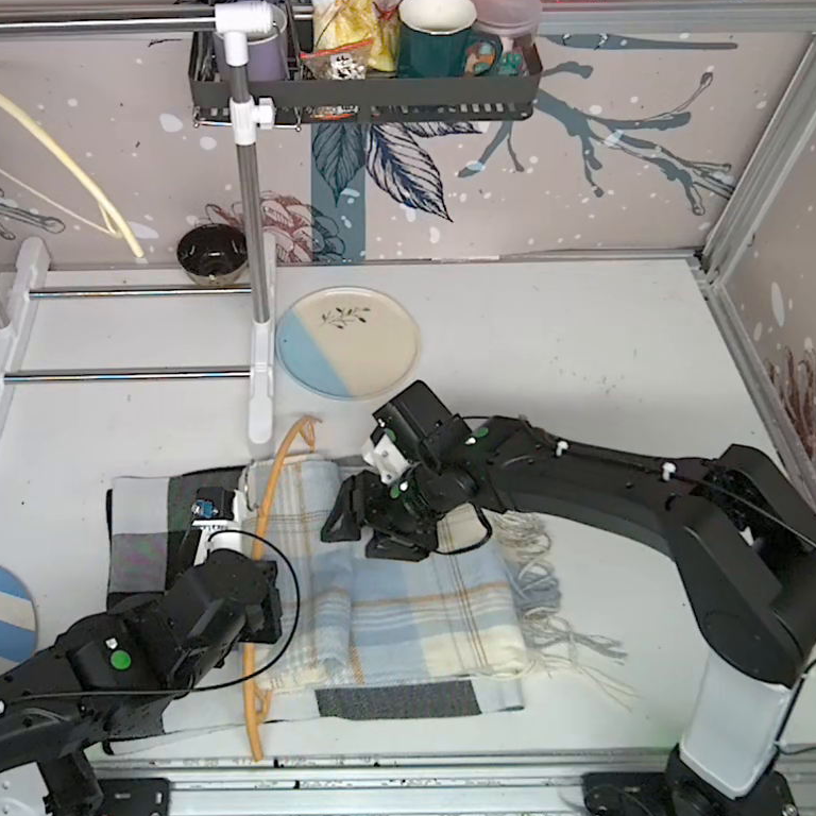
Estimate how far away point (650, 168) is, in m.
1.19
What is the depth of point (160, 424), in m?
1.05
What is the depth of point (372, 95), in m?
0.89
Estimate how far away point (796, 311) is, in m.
1.09
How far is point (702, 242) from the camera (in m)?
1.27
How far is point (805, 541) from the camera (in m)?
0.51
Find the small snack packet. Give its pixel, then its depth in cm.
(337, 62), 85.9 cm
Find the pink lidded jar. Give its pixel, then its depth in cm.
(509, 12), 85.8 cm
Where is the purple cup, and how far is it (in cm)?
(269, 57), 83.3 cm
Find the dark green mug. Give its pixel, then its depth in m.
(441, 35), 0.807 m
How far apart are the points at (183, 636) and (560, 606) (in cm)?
48.5
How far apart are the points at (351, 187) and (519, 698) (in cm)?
74.1
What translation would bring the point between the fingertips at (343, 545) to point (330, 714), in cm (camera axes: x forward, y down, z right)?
-8.9, 14.9, -1.7
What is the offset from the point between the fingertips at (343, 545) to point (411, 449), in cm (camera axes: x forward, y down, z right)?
-12.0, -12.8, 6.2
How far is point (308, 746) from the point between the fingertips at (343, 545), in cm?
20.6
